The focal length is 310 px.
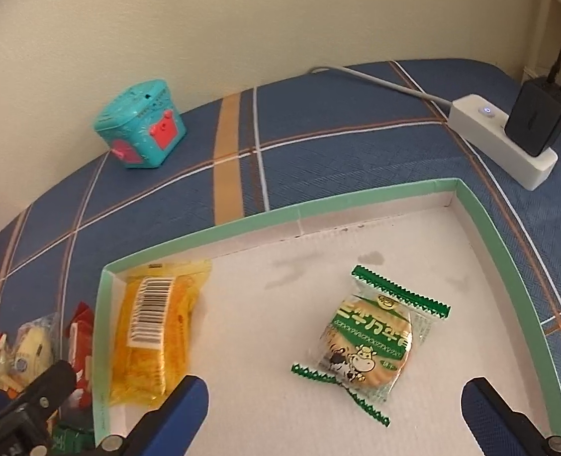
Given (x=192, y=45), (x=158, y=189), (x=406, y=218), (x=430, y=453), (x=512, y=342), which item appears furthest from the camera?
(x=192, y=45)

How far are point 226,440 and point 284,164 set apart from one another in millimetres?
229

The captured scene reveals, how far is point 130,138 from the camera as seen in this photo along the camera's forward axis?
0.302m

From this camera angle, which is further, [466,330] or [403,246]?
[403,246]

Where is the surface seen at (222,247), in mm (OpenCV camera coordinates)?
(-44, 14, 230)

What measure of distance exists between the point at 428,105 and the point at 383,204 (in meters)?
0.181

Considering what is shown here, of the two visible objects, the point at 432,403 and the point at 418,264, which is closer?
the point at 432,403

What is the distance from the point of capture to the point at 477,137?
0.247 metres

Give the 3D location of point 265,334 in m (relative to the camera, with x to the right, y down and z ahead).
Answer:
(-0.011, 0.069, 0.192)

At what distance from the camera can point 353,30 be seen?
35.2 cm

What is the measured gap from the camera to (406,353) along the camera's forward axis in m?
0.143

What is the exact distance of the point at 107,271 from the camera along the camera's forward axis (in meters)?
0.229

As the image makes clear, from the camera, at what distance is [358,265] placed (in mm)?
206

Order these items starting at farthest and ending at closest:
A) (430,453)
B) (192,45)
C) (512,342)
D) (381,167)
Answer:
(192,45)
(381,167)
(512,342)
(430,453)

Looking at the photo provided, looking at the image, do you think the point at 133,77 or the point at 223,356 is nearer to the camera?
the point at 223,356

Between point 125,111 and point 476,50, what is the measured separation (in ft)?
1.651

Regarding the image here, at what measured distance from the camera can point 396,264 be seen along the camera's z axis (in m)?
0.200

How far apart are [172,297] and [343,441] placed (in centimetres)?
13.5

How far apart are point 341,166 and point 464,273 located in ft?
0.453

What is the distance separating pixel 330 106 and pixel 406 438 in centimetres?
32.6

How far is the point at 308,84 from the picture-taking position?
1.232ft

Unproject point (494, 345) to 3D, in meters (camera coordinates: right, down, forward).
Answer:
(0.135, 0.070, 0.148)

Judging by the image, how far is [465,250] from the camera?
0.192 metres
